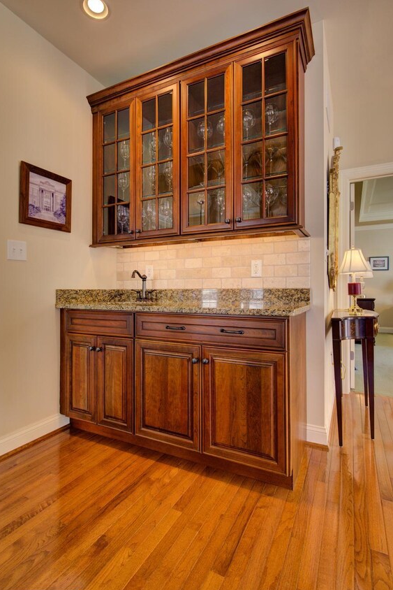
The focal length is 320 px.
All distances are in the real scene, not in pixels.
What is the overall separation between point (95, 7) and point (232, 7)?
34.5 inches

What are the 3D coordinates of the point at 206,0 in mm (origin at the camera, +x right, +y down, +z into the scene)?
(65, -1844, 1967)

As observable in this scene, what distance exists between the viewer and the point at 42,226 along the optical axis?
2236 millimetres

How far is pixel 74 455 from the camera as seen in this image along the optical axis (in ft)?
6.61

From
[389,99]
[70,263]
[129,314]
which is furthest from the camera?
[389,99]

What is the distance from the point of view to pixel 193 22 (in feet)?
7.01

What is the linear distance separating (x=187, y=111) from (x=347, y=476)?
8.24 ft

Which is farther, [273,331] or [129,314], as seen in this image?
[129,314]

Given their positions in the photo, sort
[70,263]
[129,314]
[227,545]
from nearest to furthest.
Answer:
1. [227,545]
2. [129,314]
3. [70,263]

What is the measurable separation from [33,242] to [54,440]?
4.55ft

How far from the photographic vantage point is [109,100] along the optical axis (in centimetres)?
256

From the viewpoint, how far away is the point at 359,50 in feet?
7.88

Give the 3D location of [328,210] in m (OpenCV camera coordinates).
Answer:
(1.01, -0.65, 2.45)

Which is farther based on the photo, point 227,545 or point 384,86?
point 384,86

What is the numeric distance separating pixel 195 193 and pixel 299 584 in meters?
2.08

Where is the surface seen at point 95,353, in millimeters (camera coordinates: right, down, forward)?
(-688, 398, 2169)

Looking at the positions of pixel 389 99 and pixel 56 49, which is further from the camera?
pixel 389 99

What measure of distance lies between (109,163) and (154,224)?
2.39 feet

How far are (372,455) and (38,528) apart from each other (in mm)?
1898

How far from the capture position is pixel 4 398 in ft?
6.60

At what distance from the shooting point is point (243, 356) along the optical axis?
1.68 metres

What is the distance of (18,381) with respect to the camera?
6.87 ft

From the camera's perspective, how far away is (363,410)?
275 centimetres
